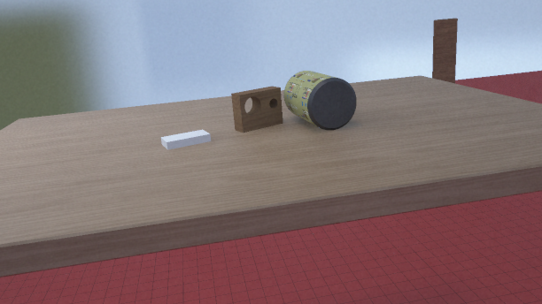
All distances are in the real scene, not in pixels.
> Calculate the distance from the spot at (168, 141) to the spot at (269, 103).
approx. 17.4 centimeters
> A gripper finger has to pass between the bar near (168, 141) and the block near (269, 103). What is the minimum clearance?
approx. 5.0 centimeters
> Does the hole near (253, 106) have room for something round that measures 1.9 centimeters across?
yes
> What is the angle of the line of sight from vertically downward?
approx. 73°
